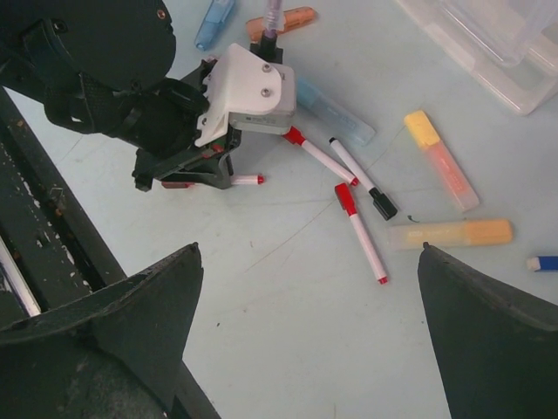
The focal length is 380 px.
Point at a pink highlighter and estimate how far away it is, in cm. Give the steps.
Position in the image: (419, 126)
Opposite edges: (411, 114), (472, 208)
Size in the image = √((472 - 411)² + (208 - 114)²) = 112 px
True size ≈ 11.4 cm
Distance = focal length × true size / size in the image = 380 × 11.4 / 112 = 38.7 cm
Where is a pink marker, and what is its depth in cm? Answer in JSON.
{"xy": [306, 144], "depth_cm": 39.4}
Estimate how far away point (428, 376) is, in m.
0.324
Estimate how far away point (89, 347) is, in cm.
7.3
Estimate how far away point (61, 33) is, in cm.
16.7
